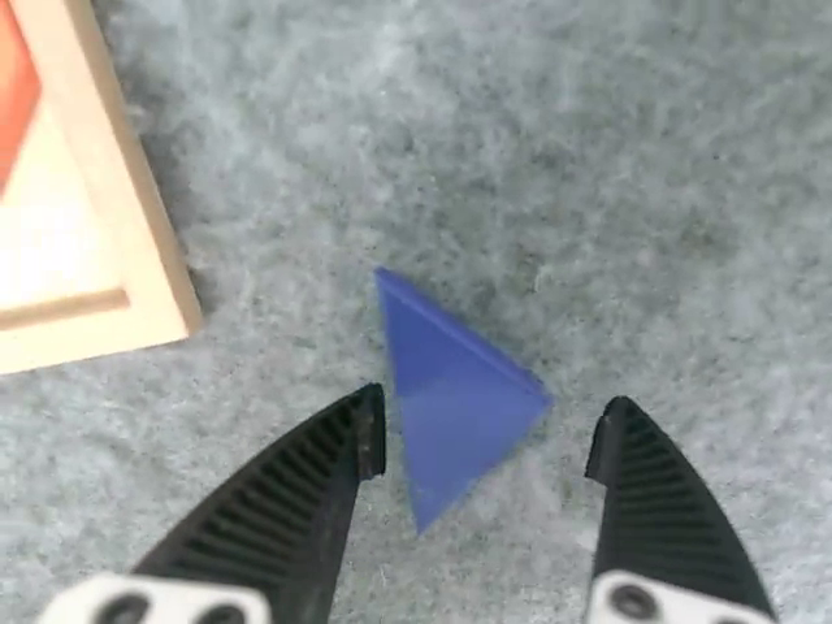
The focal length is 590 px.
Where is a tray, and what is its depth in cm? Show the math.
Location: (124, 182)
Opposite edges: (101, 35), (101, 355)
Size in pixels = 355 - 35 = 320 px
Actual size ≈ 6.7 cm
Depth = focal length * actual size / size in pixels = 590 * 6.7 / 320 = 12.4 cm
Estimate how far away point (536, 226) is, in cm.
13.0
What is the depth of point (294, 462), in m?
0.104
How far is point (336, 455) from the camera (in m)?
0.107
